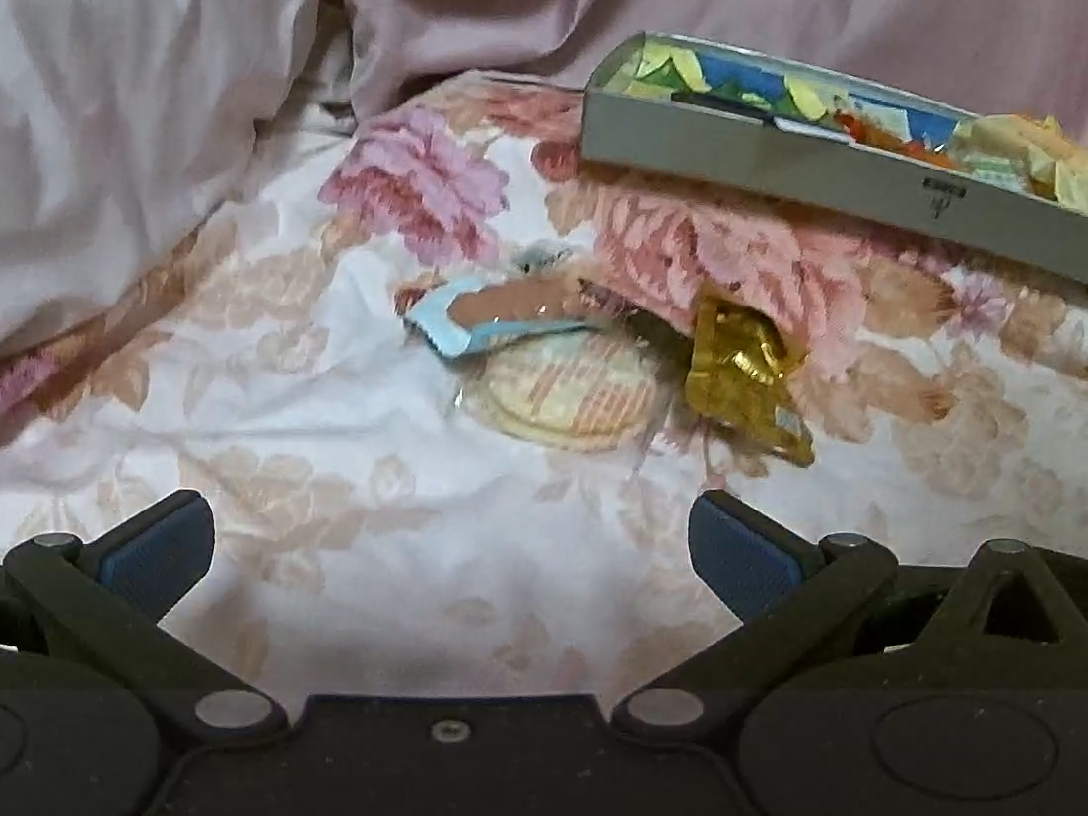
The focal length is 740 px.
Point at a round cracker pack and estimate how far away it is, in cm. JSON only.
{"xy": [567, 395], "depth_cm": 27.0}
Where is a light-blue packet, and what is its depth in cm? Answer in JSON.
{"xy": [503, 316], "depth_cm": 29.6}
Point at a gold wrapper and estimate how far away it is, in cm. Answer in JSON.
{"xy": [744, 375], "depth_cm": 28.2}
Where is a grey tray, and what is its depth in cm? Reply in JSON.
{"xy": [867, 178], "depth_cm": 29.6}
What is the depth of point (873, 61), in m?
0.543
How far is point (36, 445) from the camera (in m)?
0.242
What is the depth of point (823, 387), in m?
0.303
